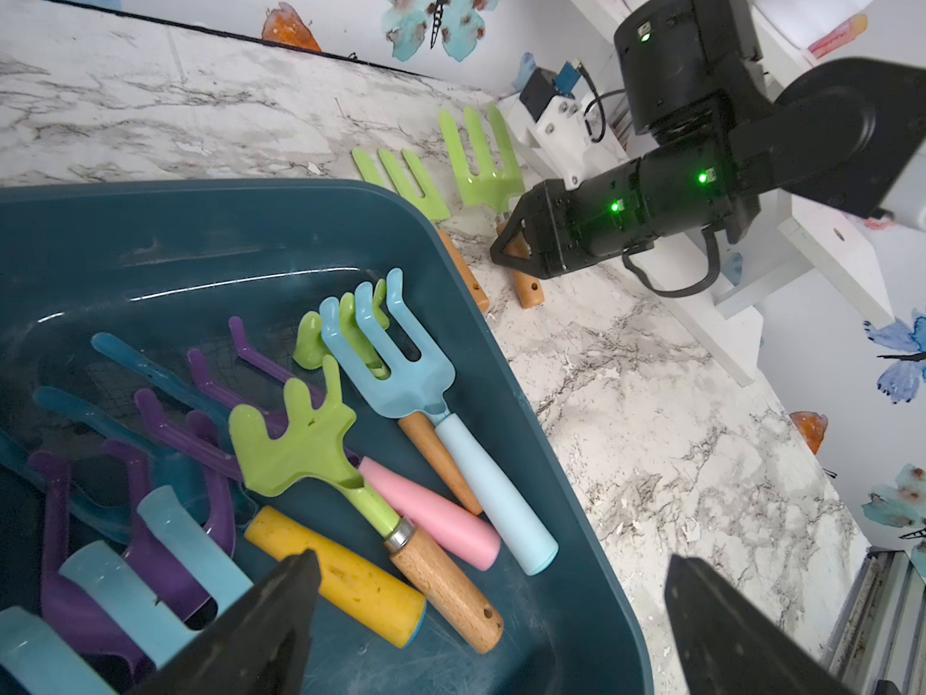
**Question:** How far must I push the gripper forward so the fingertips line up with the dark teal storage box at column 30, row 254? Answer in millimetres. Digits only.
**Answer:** 124

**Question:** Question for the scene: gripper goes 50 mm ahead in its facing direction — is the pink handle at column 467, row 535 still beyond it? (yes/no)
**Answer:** yes

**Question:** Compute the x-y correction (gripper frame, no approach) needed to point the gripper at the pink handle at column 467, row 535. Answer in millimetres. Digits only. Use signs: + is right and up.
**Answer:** -14, -122

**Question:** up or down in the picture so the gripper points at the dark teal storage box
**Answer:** up

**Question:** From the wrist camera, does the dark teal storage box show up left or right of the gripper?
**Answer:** left

